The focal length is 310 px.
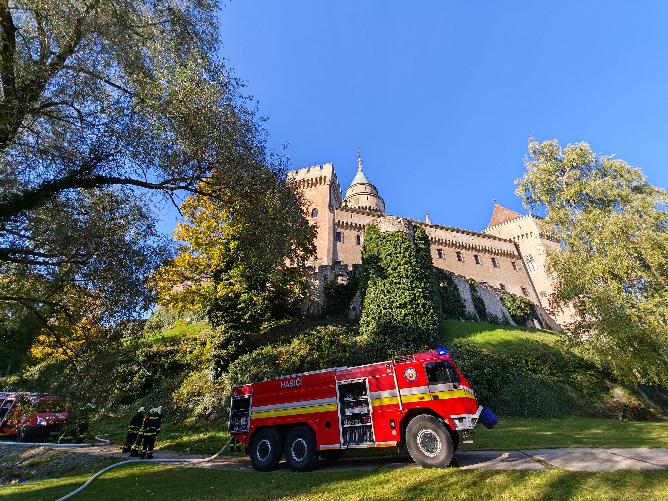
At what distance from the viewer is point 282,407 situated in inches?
299

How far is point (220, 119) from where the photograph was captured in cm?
748

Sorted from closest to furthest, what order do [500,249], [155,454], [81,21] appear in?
1. [81,21]
2. [155,454]
3. [500,249]

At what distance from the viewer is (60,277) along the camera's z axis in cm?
749

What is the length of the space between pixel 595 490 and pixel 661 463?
237cm

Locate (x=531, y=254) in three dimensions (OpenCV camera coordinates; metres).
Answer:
(28.19, 0.55, 44.31)

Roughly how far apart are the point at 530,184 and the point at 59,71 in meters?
24.7

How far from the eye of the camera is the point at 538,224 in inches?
1016

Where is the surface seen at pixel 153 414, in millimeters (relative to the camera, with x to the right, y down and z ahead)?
(-5483, 4973, 9438)

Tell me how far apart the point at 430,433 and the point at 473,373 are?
1013cm

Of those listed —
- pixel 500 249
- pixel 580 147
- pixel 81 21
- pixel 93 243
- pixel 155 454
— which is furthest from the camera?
pixel 500 249

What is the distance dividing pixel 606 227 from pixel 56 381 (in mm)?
23333

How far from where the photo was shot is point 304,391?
7.47 m

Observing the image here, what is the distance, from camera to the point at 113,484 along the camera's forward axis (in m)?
5.95

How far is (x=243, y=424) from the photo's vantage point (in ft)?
27.1

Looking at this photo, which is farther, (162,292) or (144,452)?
(162,292)

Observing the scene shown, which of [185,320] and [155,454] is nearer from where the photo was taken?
[155,454]

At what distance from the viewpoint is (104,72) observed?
7090 mm

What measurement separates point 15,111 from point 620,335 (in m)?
21.0

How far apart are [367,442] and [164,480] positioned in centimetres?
414

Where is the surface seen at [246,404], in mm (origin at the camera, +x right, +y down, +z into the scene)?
(-2359, 4165, 8414)

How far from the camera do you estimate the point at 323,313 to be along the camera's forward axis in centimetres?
2205

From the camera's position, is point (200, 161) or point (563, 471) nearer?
point (563, 471)
